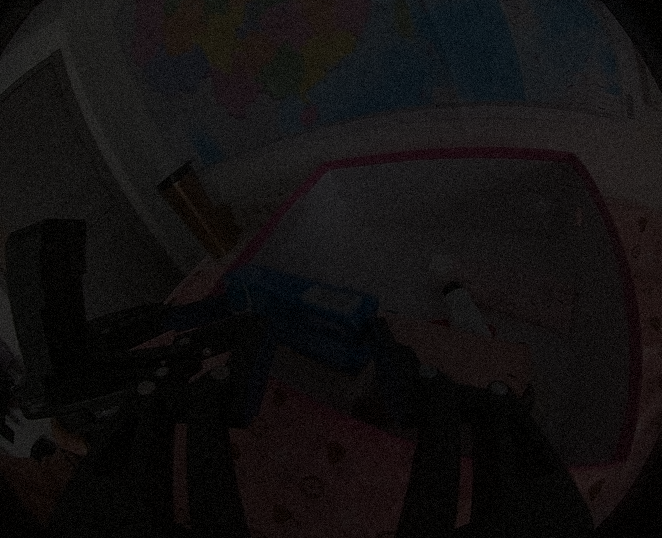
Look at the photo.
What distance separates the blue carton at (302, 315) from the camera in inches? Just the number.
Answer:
5.0
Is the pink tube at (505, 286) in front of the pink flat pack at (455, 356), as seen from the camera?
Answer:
No.
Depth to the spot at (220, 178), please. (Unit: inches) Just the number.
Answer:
21.2
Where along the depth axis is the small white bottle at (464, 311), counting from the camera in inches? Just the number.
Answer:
6.5
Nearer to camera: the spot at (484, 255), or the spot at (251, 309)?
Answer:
spot at (251, 309)
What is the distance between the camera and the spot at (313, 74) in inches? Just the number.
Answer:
10.1
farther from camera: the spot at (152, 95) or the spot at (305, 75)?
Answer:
spot at (152, 95)
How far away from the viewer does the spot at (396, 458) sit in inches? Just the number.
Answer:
5.5
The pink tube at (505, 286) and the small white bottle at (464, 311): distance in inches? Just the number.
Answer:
2.0
